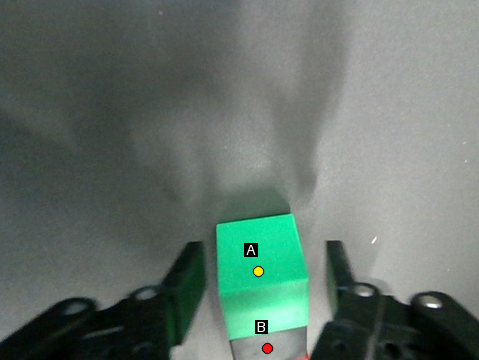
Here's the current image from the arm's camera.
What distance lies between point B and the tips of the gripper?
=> 2.9 centimetres.
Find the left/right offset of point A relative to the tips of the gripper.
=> Left by 0.1 centimetres.
